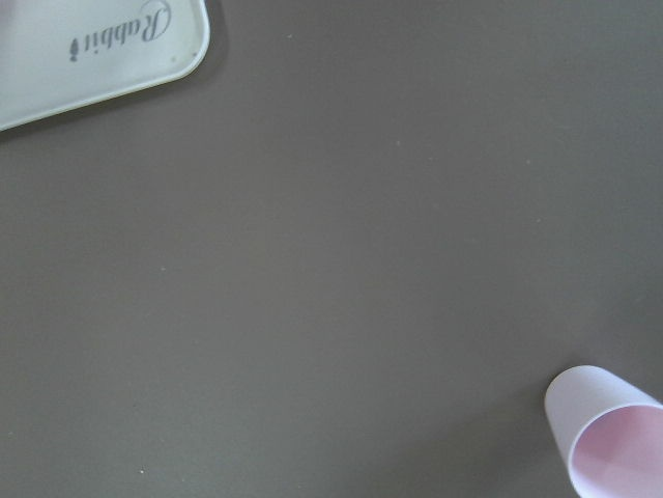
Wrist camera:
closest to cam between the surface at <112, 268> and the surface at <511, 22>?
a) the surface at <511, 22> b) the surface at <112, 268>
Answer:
a) the surface at <511, 22>
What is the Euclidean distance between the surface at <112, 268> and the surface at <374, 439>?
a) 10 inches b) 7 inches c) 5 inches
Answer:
a) 10 inches
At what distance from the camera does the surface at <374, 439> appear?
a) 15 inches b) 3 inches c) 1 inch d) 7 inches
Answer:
a) 15 inches
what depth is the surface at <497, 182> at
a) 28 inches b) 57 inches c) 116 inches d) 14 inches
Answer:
d) 14 inches
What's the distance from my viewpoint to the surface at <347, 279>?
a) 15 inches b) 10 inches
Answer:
a) 15 inches
